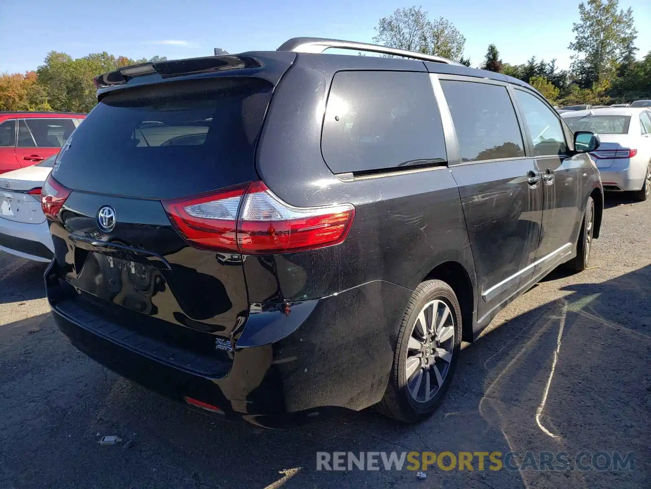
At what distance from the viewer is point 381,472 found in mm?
2438

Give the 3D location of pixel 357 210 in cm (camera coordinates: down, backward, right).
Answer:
(-15, -213, 14)

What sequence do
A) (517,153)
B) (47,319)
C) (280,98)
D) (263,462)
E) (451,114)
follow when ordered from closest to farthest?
(280,98), (263,462), (451,114), (517,153), (47,319)

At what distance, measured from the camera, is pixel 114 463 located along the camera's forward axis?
251 cm

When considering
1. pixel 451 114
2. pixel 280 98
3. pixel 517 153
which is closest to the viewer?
pixel 280 98

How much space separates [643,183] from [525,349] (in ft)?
22.7

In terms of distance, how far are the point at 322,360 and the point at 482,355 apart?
6.39ft

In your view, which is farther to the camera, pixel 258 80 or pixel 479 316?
pixel 479 316

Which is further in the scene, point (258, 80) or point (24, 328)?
point (24, 328)

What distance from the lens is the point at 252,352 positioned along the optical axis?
1.91 meters

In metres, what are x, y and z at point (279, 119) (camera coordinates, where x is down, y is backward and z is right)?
(-0.52, -2.03, -0.19)

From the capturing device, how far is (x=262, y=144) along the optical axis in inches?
77.8

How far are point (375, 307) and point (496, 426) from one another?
3.80 ft

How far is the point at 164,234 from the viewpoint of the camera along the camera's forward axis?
6.70ft

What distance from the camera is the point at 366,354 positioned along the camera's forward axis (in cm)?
223

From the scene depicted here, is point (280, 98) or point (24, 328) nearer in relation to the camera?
point (280, 98)

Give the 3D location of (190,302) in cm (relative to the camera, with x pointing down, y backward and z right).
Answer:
(25, -208, -57)

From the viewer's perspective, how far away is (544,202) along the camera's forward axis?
3828mm

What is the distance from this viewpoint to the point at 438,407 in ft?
9.53

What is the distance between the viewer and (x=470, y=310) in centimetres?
306

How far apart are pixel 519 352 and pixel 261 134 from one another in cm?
261

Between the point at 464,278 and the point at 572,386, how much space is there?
1017 mm

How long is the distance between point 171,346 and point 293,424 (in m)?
0.65
